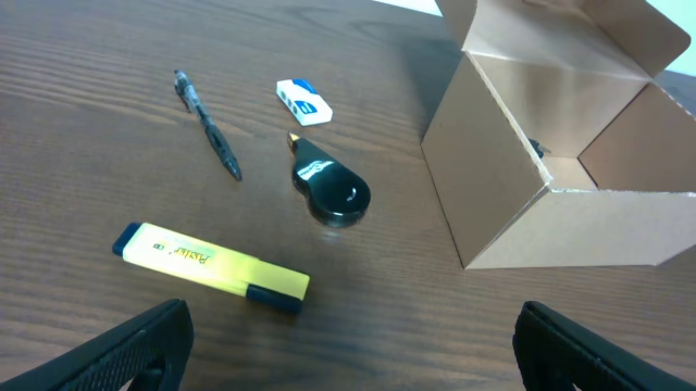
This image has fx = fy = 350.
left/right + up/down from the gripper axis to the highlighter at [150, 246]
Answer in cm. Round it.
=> Left 12 cm and down 4 cm.
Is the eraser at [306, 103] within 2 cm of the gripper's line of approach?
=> No.
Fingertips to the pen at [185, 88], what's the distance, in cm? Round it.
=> 29 cm.
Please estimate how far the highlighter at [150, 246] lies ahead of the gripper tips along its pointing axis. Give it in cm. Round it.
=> 10 cm.
